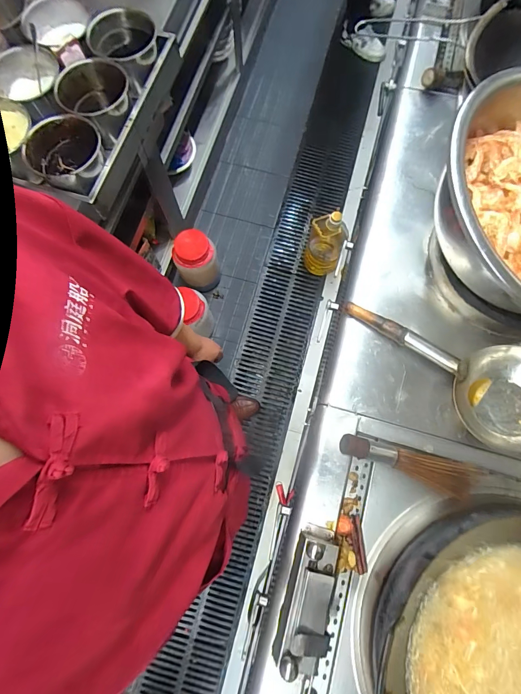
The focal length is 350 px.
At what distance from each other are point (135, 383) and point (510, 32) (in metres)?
1.078

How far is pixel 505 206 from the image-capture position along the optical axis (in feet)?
1.954

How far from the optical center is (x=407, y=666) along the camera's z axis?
0.547 meters

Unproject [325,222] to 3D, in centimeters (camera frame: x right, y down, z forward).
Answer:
(25.5, -48.6, 137.0)

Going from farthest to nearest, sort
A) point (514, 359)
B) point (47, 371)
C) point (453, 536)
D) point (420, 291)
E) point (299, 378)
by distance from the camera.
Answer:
point (299, 378), point (420, 291), point (514, 359), point (453, 536), point (47, 371)

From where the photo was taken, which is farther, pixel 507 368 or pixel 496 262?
pixel 507 368

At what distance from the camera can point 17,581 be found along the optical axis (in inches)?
7.94

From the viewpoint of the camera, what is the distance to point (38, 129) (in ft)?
2.584

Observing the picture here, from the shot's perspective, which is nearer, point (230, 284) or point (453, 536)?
point (453, 536)

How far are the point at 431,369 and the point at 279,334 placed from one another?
2.998 feet

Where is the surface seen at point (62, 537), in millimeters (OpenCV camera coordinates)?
(-125, 120, 226)

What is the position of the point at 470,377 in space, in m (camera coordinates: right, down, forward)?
(0.415, 0.060, 0.695)

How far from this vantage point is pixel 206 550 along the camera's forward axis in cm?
40.9

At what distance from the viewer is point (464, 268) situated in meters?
0.644

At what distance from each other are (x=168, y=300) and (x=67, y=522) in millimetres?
372

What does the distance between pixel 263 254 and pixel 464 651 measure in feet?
4.884

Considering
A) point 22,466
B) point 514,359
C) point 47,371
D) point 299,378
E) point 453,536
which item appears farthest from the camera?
point 299,378

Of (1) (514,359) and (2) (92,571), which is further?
(1) (514,359)

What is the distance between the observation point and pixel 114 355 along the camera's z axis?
0.975 feet

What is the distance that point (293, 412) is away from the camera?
4.972 ft

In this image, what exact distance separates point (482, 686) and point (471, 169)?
843 millimetres

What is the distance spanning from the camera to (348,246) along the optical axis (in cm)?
104.3

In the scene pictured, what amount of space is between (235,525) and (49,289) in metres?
0.402
